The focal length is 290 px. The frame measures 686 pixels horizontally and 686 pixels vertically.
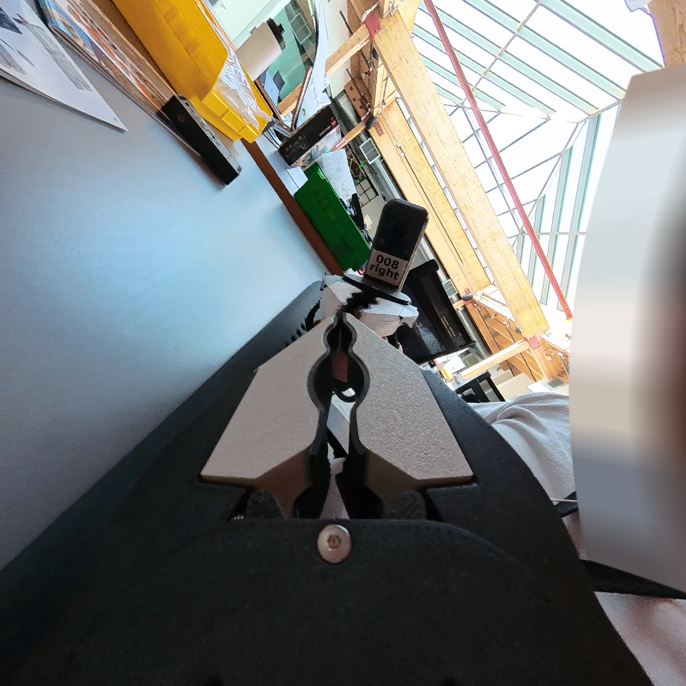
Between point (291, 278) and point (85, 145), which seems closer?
point (85, 145)

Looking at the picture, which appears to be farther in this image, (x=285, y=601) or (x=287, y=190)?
(x=287, y=190)

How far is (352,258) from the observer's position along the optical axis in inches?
34.08

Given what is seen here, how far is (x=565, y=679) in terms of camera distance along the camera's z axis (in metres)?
0.037

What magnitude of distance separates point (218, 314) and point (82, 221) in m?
0.095

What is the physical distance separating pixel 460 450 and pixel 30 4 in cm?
45.1

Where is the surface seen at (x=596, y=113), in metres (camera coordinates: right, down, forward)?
(4.141, -3.756, 4.702)

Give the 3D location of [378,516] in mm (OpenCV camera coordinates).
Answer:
(28, 134, 222)

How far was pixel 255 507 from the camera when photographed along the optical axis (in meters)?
0.059

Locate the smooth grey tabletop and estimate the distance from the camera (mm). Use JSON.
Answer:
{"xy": [111, 259], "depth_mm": 168}

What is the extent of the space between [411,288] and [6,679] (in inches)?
41.17

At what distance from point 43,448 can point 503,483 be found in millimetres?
143

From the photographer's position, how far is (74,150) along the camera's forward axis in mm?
190

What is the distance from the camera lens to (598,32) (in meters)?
3.776

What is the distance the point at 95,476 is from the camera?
10.8 cm

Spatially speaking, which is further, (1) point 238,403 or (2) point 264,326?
(2) point 264,326

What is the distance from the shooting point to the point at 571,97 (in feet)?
15.667

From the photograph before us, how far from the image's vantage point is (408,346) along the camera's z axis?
1.124 m
